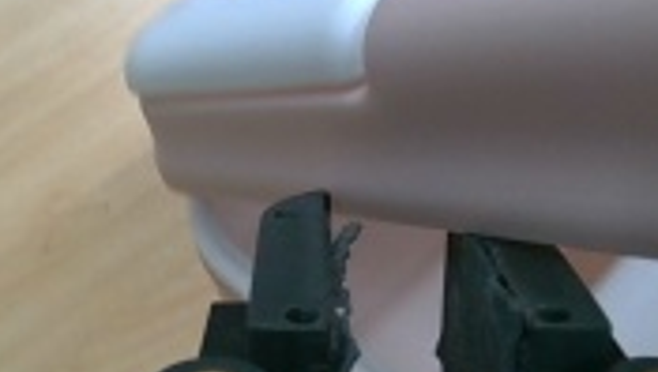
The spot at pixel x=238, y=170 is how far from the camera? Answer in centimeters. 15.3 cm
Is the spot at pixel x=137, y=268 nearer to the camera than the spot at pixel x=498, y=80, or the other way round? The spot at pixel x=498, y=80
which one is more distant the spot at pixel x=118, y=50 or the spot at pixel x=517, y=107 The spot at pixel x=118, y=50
which one closer to camera, the spot at pixel x=62, y=144 or the spot at pixel x=231, y=99? The spot at pixel x=231, y=99
Tell me how far it is between the spot at pixel x=231, y=99 and the spot at pixel x=238, y=170. Answer in centimeters. 2.2 cm
Tell me how far it is between the spot at pixel x=517, y=107 and the spot at pixel x=62, y=144. Answer in centimeters. 30.3 cm
Judging from the image, how far is the spot at pixel x=118, y=50 from the spot at pixel x=498, y=80? Answer in centimeters. 33.7 cm
